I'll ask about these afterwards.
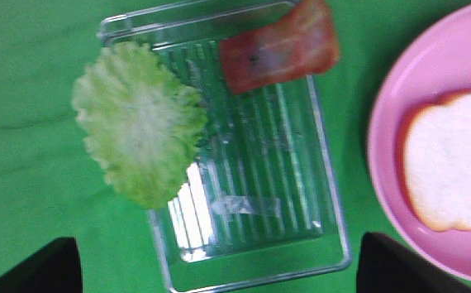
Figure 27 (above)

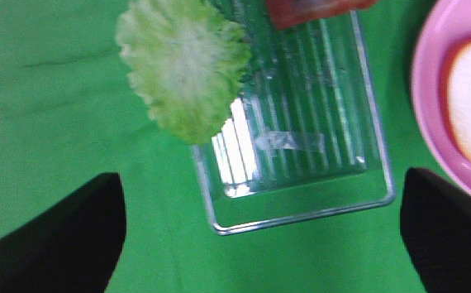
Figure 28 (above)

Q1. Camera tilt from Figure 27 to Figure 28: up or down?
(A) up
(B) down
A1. B

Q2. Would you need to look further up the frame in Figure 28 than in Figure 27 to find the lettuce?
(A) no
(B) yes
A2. B

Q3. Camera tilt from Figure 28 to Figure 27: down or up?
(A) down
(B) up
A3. B

